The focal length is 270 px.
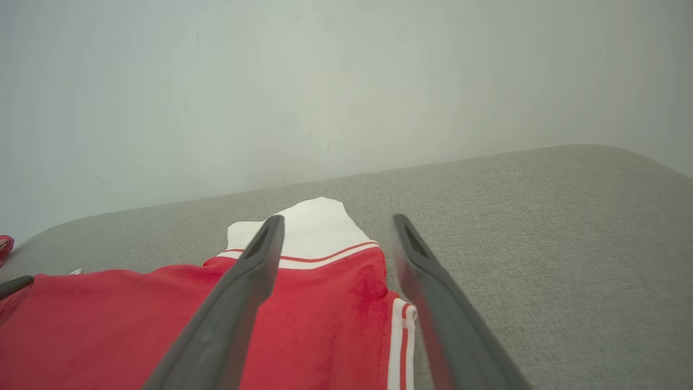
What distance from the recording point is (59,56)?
46.7 cm

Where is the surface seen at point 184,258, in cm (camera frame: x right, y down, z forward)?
(-16.5, 6.8, 26.9)

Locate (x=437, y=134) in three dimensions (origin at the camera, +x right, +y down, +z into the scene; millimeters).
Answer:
(170, -109, 499)

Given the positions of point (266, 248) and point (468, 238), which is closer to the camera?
point (266, 248)

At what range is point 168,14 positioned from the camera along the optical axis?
1.399 feet

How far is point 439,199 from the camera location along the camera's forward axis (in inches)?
11.31

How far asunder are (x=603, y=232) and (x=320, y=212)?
0.251 m

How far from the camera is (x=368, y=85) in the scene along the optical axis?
0.464m

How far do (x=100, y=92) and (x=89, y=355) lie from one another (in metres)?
0.528

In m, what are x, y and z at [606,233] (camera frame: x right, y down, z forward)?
(0.210, 0.034, 0.208)

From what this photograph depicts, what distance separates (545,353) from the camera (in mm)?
145

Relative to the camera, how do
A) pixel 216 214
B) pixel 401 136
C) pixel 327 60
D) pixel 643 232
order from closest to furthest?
1. pixel 643 232
2. pixel 216 214
3. pixel 327 60
4. pixel 401 136

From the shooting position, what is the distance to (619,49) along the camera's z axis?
1.327 feet

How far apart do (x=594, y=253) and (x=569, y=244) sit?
0.016 metres

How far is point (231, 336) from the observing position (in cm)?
6.2

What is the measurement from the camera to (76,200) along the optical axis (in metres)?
0.636

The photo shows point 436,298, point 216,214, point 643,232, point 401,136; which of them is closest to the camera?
point 436,298

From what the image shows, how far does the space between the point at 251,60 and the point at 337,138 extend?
20.0 cm

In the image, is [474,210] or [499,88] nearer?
[474,210]

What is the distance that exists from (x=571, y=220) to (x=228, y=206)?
37.8cm

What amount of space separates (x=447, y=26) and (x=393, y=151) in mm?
221

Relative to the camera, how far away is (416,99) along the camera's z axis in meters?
0.470

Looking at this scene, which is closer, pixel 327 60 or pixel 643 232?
pixel 643 232
